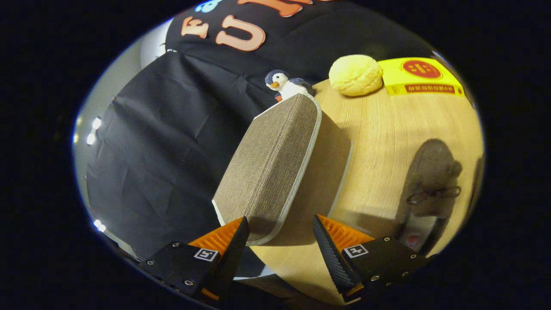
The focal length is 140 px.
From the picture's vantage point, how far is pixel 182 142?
73.5 cm

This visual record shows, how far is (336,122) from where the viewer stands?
0.37 m

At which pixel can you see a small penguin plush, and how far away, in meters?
(286, 86), 0.471 meters

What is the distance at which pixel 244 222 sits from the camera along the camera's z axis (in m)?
0.13

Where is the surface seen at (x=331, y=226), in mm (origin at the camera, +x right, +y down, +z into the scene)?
(50, 73, 115)

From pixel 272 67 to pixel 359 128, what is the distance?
703 mm

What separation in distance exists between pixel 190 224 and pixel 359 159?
1.03 m

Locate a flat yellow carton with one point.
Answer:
(422, 77)

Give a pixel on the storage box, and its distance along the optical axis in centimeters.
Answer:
(275, 163), 16.8 centimeters

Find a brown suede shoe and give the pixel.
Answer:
(430, 181)

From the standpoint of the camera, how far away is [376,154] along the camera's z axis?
9.31 inches

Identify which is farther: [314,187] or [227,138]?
[227,138]

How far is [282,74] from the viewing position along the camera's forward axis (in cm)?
43.8

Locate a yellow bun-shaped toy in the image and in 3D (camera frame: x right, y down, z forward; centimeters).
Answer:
(355,75), at (18.9, -24.4, 25.3)

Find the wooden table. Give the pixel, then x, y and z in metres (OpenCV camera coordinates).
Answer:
[387, 129], at (0.230, -0.076, 0.231)

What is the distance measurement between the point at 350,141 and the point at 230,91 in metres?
0.88

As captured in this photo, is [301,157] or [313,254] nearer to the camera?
[301,157]

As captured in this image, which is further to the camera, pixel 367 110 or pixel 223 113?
pixel 223 113

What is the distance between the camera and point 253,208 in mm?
154

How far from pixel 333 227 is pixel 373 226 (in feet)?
0.46

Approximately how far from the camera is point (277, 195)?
0.546ft

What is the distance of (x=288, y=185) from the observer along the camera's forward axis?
6.83 inches

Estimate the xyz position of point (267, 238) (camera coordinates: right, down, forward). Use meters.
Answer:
(-0.015, 0.116, 0.156)
